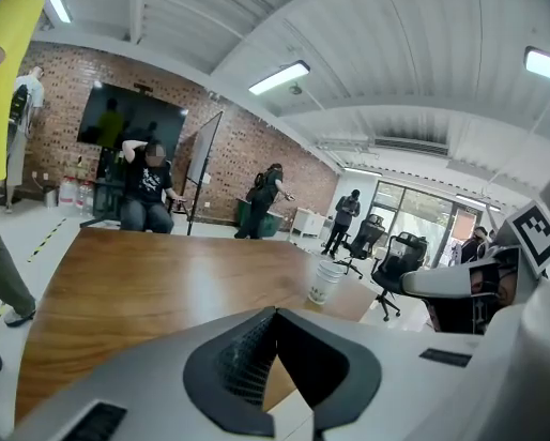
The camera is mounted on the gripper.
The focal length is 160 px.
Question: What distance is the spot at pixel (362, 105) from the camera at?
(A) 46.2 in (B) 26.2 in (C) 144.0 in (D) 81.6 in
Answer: D

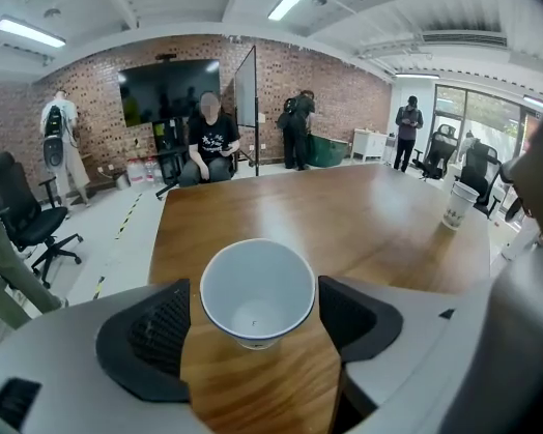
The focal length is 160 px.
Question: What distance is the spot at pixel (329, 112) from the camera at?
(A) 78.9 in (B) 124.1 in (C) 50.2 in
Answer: B

